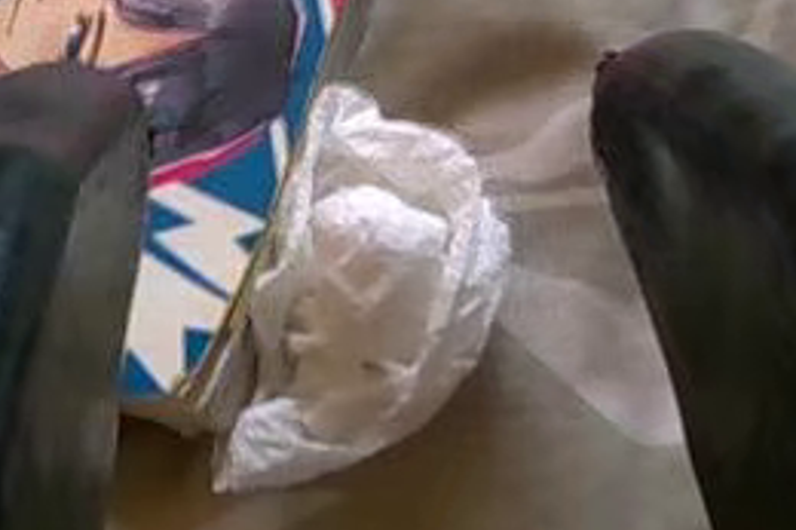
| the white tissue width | 3.1 centimeters |
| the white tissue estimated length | 5.0 centimeters |
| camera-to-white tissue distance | 16.2 centimeters |
